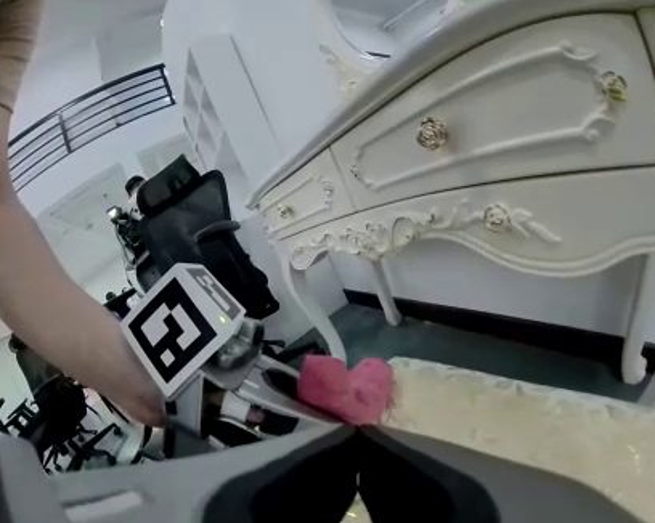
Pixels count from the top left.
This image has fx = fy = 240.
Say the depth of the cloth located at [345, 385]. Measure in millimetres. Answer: 199mm
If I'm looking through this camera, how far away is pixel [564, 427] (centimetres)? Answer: 11.2cm
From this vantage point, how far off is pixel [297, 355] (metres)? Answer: 1.140m
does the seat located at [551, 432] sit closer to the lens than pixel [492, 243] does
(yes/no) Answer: yes
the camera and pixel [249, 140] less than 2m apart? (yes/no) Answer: yes
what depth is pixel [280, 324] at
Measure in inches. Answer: 56.2in
